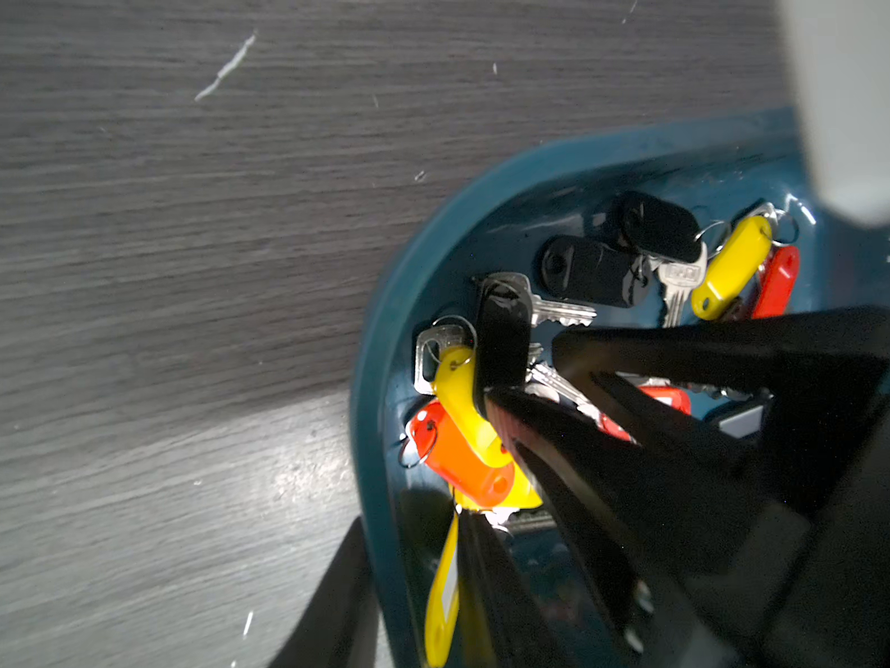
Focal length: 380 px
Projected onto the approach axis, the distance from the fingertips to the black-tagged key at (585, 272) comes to 0.061 m.
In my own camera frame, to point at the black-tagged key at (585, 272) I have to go up.
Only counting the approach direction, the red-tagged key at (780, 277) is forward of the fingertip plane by 0.089 m.
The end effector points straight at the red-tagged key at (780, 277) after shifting 0.157 m to the right and 0.034 m up.
